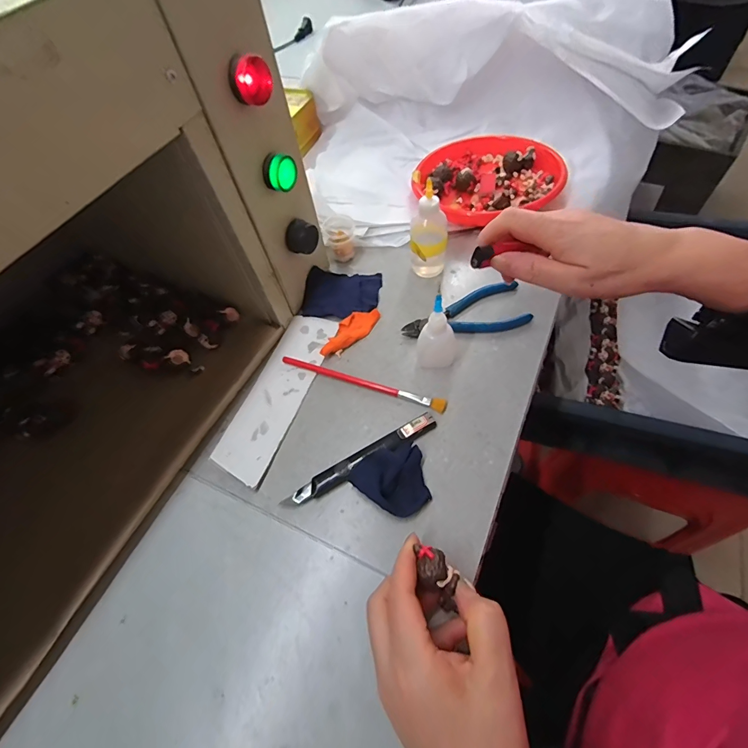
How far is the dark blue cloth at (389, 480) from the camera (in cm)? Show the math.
Edges: (347, 480), (424, 480)
Physical span across the line of sight ≈ 6.2 cm
Apparent span = 424 - 347 = 77 px
Focal length ≈ 390 px
Depth = focal length · physical span / apparent span = 390 · 6.2 / 77 = 31.4 cm
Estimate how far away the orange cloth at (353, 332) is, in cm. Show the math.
Edges: (319, 352), (379, 312)
Physical span across the line of sight ≈ 7.4 cm
Apparent span = √((379 - 319)² + (352 - 312)²) = 72 px
Depth = focal length · physical span / apparent span = 390 · 7.4 / 72 = 40.1 cm
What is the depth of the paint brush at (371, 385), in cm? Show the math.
Edges: (285, 356), (446, 407)
Physical span across the line of sight ≈ 16.1 cm
Apparent span = √((446 - 285)² + (407 - 356)²) = 169 px
Depth = focal length · physical span / apparent span = 390 · 16.1 / 169 = 37.2 cm
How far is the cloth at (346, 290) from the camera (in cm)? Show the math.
Edges: (304, 292), (379, 300)
Physical span across the line of sight ≈ 8.3 cm
Apparent span = √((379 - 304)² + (300 - 292)²) = 75 px
Depth = focal length · physical span / apparent span = 390 · 8.3 / 75 = 43.2 cm
